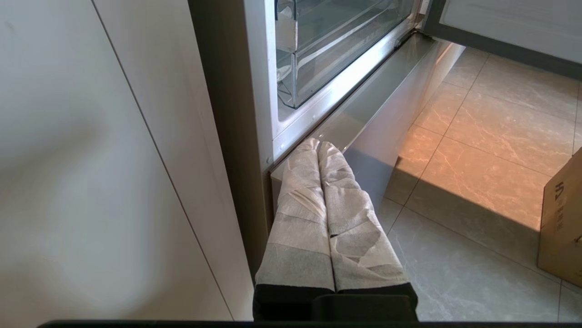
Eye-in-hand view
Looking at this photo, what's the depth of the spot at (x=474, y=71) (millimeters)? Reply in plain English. The depth of the spot at (x=474, y=71) is 2198 mm.
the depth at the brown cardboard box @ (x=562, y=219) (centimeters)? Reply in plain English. Looking through the camera, the brown cardboard box @ (x=562, y=219) is about 115.6 cm away.
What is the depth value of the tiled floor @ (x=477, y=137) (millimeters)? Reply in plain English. In this image, the depth of the tiled floor @ (x=477, y=137) is roughly 1717 mm.
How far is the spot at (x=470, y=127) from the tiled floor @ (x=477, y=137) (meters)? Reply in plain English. As the crow flies, the spot at (x=470, y=127) to the tiled floor @ (x=477, y=137) is 0.089 m.
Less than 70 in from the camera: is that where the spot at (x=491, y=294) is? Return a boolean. true
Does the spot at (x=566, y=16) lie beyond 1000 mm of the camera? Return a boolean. false
